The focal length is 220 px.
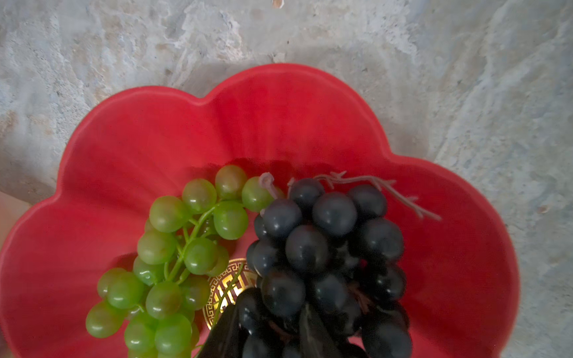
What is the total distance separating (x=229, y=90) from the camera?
100 mm

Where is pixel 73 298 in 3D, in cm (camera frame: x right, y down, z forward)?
(-13.1, 6.8, 12.2)

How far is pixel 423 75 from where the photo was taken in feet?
0.48

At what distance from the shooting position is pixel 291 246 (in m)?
0.09

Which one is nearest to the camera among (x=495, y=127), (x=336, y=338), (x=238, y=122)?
(x=336, y=338)

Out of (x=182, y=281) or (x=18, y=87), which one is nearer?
(x=182, y=281)

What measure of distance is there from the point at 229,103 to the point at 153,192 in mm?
77

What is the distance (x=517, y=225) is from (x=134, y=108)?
222 mm

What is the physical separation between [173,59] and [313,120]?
0.12 m

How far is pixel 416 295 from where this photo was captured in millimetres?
120

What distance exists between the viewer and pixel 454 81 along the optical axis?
0.15 m

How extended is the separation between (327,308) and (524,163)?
0.15 metres

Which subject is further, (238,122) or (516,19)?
(516,19)

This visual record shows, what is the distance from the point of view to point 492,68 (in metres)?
0.15

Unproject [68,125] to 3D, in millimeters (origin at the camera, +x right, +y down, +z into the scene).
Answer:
(-167, -38, 155)

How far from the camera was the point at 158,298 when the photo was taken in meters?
0.11

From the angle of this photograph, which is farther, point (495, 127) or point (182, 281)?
point (495, 127)

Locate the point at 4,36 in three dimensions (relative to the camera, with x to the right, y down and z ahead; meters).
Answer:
(-0.223, -0.106, 0.158)

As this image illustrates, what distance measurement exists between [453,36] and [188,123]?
6.46 inches

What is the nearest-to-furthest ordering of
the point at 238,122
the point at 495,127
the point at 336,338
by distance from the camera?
1. the point at 336,338
2. the point at 238,122
3. the point at 495,127

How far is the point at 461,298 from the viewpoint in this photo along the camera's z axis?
0.11m

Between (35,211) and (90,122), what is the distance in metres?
0.05

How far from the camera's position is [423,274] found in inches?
4.61
